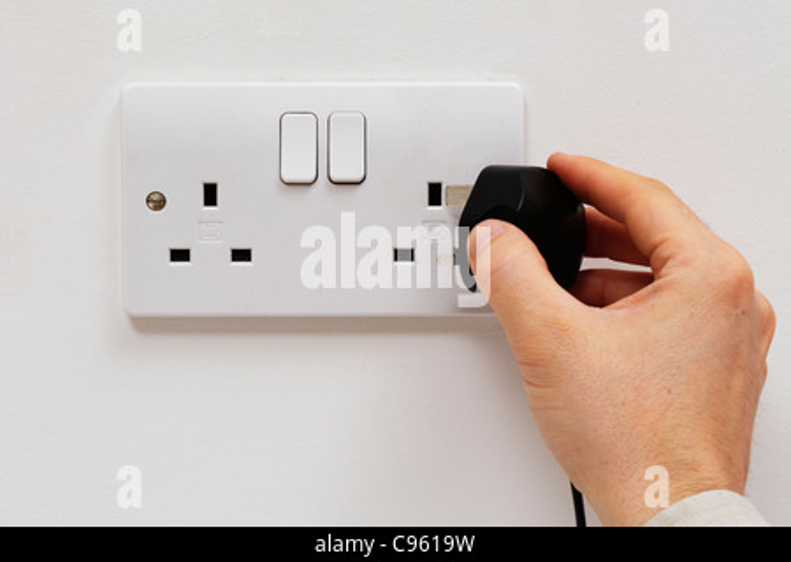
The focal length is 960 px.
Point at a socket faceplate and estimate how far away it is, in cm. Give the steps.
Location: (303, 220)
Edge pixels: (123, 216), (521, 160)
Size in pixels = √((521 − 123)² + (216 − 160)²) = 402 px
Physical size ≈ 14.9 cm
Distance from the camera = focal length × physical size ÷ size in pixels = 960 × 14.9 ÷ 402 = 35.6 cm
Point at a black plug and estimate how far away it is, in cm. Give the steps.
Location: (531, 215)
Edge pixels: (477, 181), (584, 248)
Size in pixels = √((584 − 477)² + (248 − 181)²) = 126 px
Physical size ≈ 4.4 cm
Distance from the camera = focal length × physical size ÷ size in pixels = 960 × 4.4 ÷ 126 = 33.5 cm
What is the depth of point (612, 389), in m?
0.306
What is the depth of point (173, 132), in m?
0.355
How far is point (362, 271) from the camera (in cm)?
35.7
